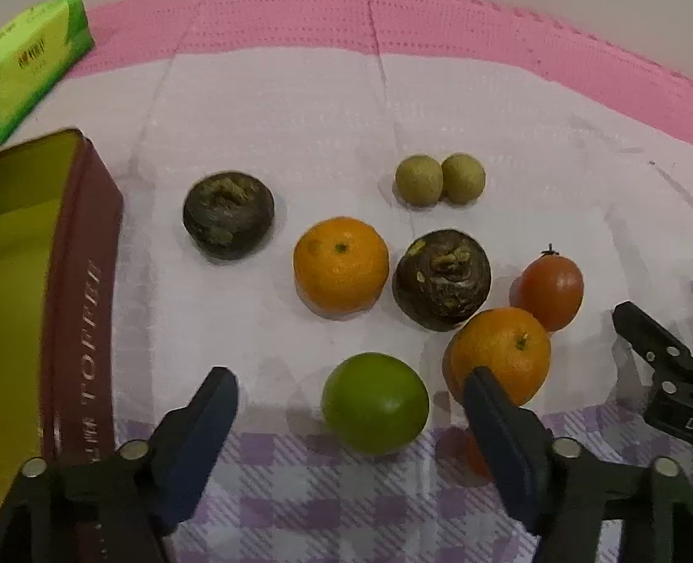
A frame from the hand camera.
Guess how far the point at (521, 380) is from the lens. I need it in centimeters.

12.5

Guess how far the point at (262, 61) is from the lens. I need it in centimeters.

22.8

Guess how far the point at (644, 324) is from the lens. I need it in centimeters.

14.5

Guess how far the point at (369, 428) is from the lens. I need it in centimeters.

11.6

